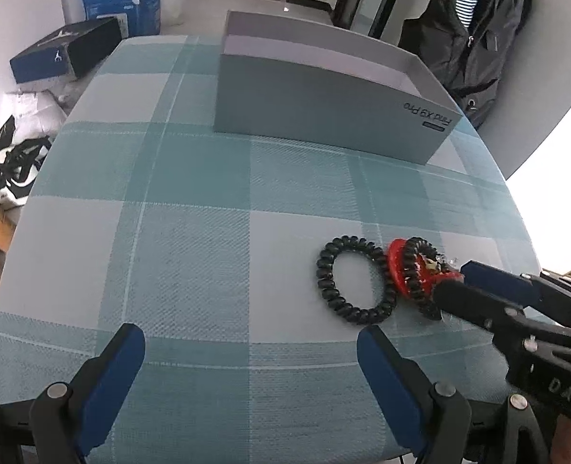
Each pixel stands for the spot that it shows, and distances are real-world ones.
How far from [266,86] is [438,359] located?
0.194m

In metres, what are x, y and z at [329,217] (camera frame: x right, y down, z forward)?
(0.027, -0.009, 0.179)

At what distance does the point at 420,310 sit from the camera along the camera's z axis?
0.149 meters

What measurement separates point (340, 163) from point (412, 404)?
16.9 centimetres

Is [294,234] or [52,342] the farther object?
[294,234]

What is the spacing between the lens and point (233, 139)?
193mm

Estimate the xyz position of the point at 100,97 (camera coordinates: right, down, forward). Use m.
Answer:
(-0.148, -0.116, 0.189)

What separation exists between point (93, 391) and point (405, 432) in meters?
0.089

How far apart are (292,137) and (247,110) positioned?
4.0 cm

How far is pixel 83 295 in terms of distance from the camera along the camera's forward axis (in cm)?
11.7

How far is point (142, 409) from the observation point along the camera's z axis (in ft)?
0.329

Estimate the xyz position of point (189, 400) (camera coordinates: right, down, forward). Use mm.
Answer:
(-41, 74, 109)

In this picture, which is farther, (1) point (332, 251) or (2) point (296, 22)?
(2) point (296, 22)

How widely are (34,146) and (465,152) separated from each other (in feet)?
2.953

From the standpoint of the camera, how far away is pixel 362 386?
13.1 centimetres

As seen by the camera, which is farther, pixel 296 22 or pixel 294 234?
pixel 296 22

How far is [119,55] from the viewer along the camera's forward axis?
8.97 inches

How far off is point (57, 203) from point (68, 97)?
2.820 ft

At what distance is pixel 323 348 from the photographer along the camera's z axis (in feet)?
0.450

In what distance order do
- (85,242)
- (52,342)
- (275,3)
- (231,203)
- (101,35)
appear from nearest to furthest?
(52,342), (85,242), (231,203), (101,35), (275,3)

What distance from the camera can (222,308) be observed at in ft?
0.443

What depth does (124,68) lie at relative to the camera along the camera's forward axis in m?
0.215

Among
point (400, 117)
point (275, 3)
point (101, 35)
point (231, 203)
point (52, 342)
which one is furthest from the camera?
point (275, 3)
